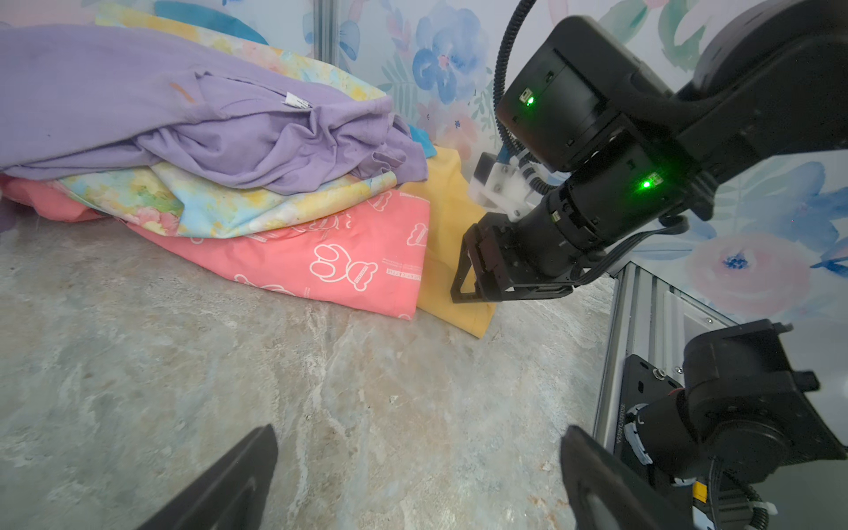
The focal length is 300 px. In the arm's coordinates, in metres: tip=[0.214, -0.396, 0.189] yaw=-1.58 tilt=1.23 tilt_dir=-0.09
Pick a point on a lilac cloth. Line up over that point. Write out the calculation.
Lilac cloth: at (113, 98)
Spot straight below the gripper: (361, 518)
Offset right in the picture ≈ -0.238 m
Offset up in the picture ≈ 0.230 m
Picture right, in the arm's axes = (cos(yaw), sin(yaw)) = (cos(-1.58), sin(-1.58)) = (-0.009, -1.000)
Picture up, in the arm's axes = (-sin(yaw), cos(yaw)) = (1.000, -0.009)
Move = offset right × picture right + offset up × picture up = -0.238 × (-0.009, -1.000) + 0.230 × (1.000, -0.009) = (0.232, 0.236) m
New position = tip + move = (0.214, -0.396) + (0.232, 0.236) = (0.446, -0.160) m
Distance to move = √(0.232² + 0.236²) = 0.331 m
Lined up already (within 0.02 m)? 0.331 ≥ 0.02, so no
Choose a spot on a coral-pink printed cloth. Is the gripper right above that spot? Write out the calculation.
Coral-pink printed cloth: at (349, 260)
Spot straight below the gripper: (361, 518)
Offset right in the picture ≈ -0.043 m
Offset up in the picture ≈ 0.197 m
Picture right, in the arm's axes = (cos(yaw), sin(yaw)) = (cos(-1.58), sin(-1.58)) = (-0.009, -1.000)
Picture up, in the arm's axes = (-sin(yaw), cos(yaw)) = (1.000, -0.009)
Move = offset right × picture right + offset up × picture up = -0.043 × (-0.009, -1.000) + 0.197 × (1.000, -0.009) = (0.197, 0.041) m
New position = tip + move = (0.214, -0.396) + (0.197, 0.041) = (0.411, -0.355) m
Distance to move = √(0.197² + 0.041²) = 0.201 m
Lined up (within 0.02 m)? 0.201 ≥ 0.02, so no
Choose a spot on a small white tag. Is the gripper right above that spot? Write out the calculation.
Small white tag: at (293, 100)
Spot straight below the gripper: (361, 518)
Offset right in the picture ≈ -0.131 m
Offset up in the picture ≈ 0.334 m
Picture right, in the arm's axes = (cos(yaw), sin(yaw)) = (cos(-1.58), sin(-1.58)) = (-0.009, -1.000)
Picture up, in the arm's axes = (-sin(yaw), cos(yaw)) = (1.000, -0.009)
Move = offset right × picture right + offset up × picture up = -0.131 × (-0.009, -1.000) + 0.334 × (1.000, -0.009) = (0.335, 0.128) m
New position = tip + move = (0.214, -0.396) + (0.335, 0.128) = (0.549, -0.268) m
Distance to move = √(0.335² + 0.128²) = 0.359 m
Lined up (within 0.02 m)? 0.359 ≥ 0.02, so no
